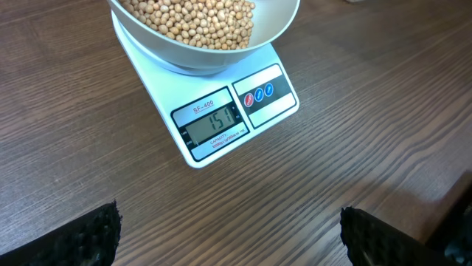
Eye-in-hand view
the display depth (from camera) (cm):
24.7
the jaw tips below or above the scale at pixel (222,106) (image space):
below
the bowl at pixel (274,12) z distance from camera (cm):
22.5
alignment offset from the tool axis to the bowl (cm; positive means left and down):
-3.7, -7.6
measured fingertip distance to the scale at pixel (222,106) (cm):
16.6
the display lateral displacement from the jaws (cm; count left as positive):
+1.8
